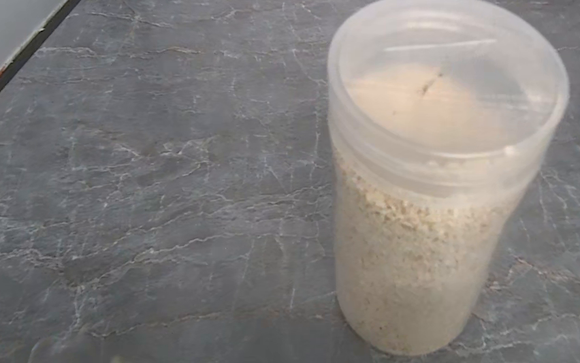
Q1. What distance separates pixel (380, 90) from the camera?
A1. 0.112 m.

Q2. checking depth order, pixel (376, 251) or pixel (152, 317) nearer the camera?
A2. Pixel (376, 251).

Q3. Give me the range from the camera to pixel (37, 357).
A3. 0.217 m.

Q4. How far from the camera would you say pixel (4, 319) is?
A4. 0.228 m.

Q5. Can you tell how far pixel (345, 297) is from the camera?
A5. 0.191 m.

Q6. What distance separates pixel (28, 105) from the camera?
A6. 0.306 m.

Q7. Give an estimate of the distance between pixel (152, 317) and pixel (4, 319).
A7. 0.062 m.

